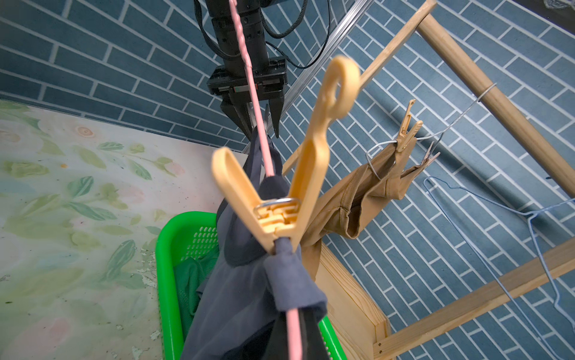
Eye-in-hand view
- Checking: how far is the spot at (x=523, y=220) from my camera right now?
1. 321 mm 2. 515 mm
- 2. 515 mm
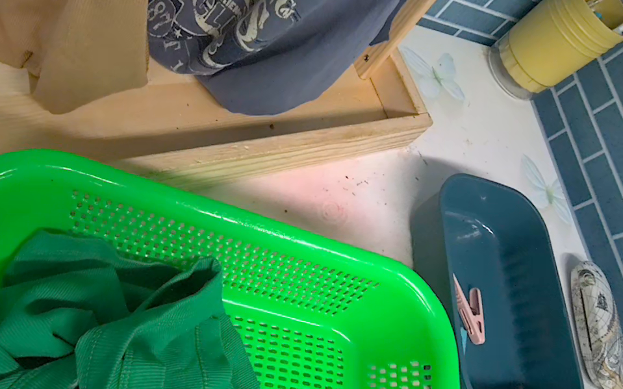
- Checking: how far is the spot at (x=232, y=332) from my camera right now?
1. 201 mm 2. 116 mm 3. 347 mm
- 3. 347 mm
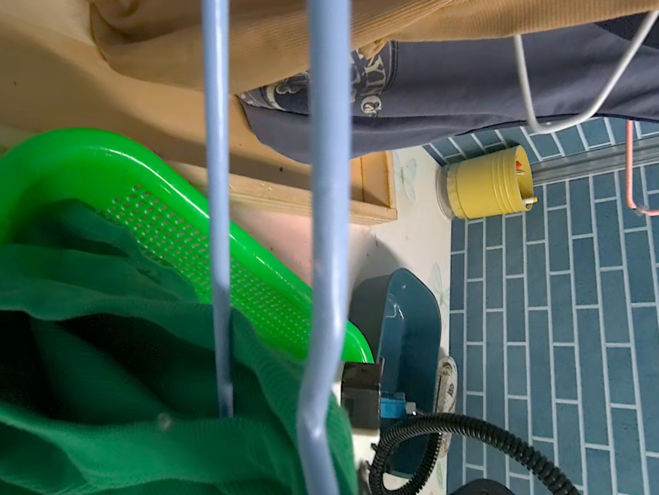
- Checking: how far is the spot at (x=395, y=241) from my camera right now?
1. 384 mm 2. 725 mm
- 2. 725 mm
